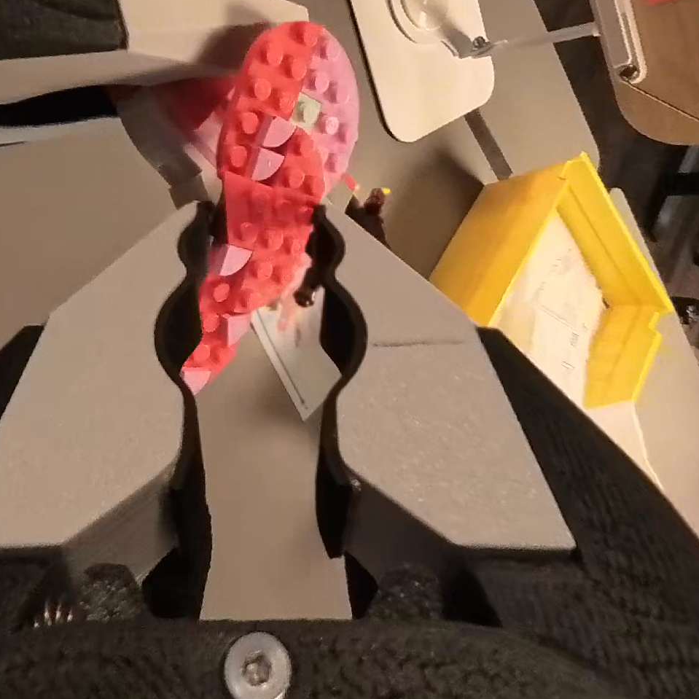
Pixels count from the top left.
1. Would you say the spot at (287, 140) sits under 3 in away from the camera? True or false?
false
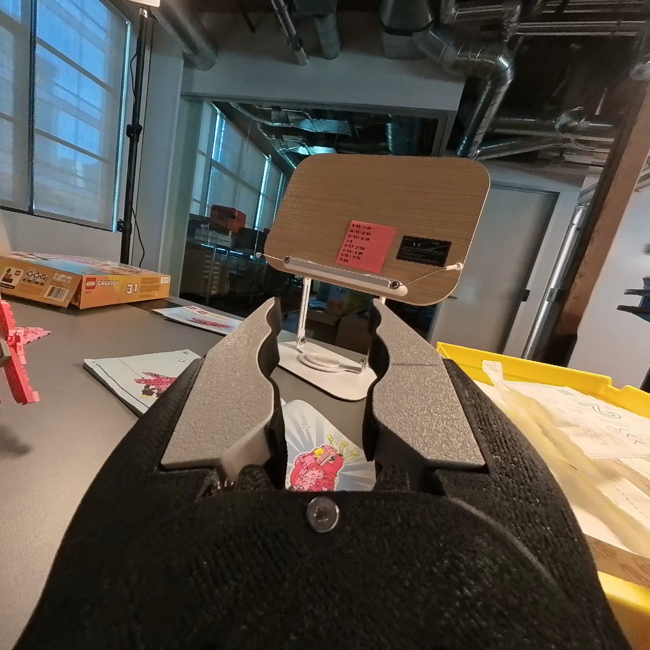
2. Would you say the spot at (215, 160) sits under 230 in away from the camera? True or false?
true
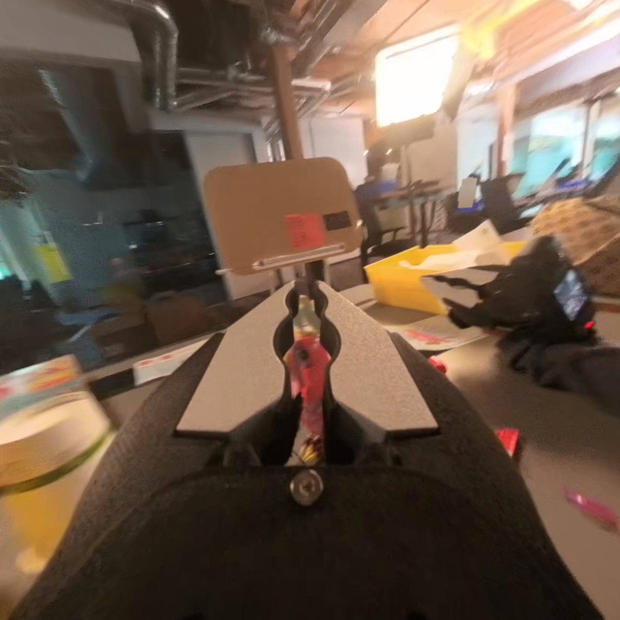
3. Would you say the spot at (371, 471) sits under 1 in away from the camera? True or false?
false
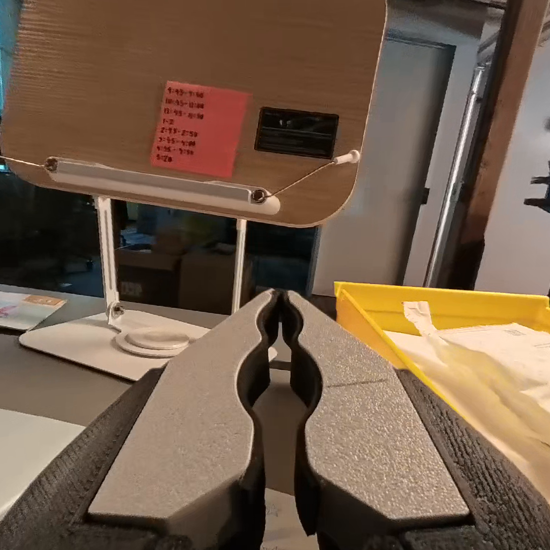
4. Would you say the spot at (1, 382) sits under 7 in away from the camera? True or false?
false
